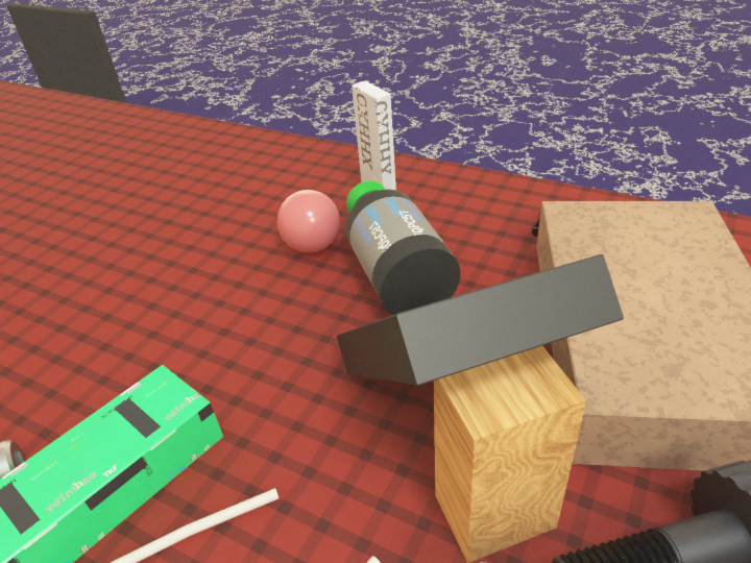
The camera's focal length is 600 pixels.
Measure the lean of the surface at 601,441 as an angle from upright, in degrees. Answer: 0°
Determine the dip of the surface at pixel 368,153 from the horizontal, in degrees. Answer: 90°
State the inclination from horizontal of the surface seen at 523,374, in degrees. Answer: 0°
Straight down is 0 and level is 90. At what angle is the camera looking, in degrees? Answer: 50°
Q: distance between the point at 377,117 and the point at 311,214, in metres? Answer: 0.081 meters
